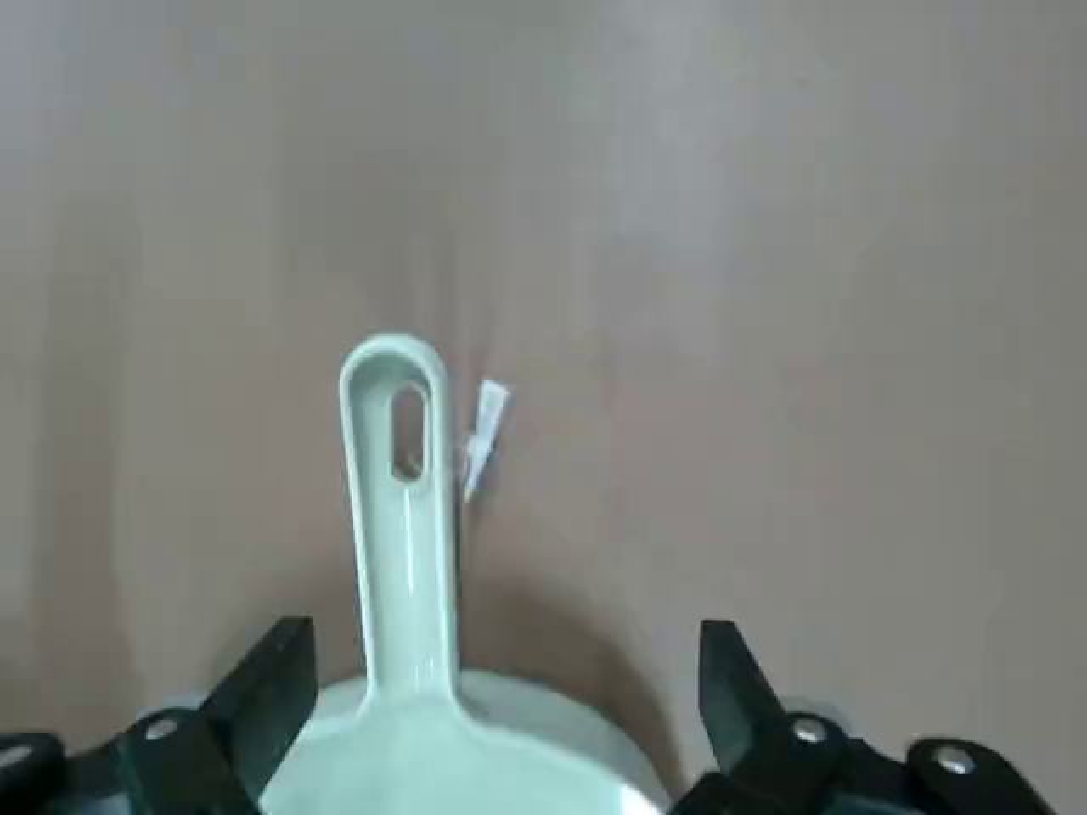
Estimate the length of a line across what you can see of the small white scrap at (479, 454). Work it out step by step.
Physical span ≈ 5.2 cm
Edges: (469, 501), (497, 382)
Span in pixels = sqrt((497 - 469)^2 + (501 - 382)^2) = 122 px
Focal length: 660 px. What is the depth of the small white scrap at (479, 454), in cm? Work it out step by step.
Depth = focal length * physical span / span in pixels = 660 * 5.2 / 122 = 28.1 cm
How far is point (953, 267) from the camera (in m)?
0.273
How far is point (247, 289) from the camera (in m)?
0.284
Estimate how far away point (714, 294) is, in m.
0.277
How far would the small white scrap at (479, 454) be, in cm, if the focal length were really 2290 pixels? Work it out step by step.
Depth = focal length * physical span / span in pixels = 2290 * 5.2 / 122 = 97.6 cm
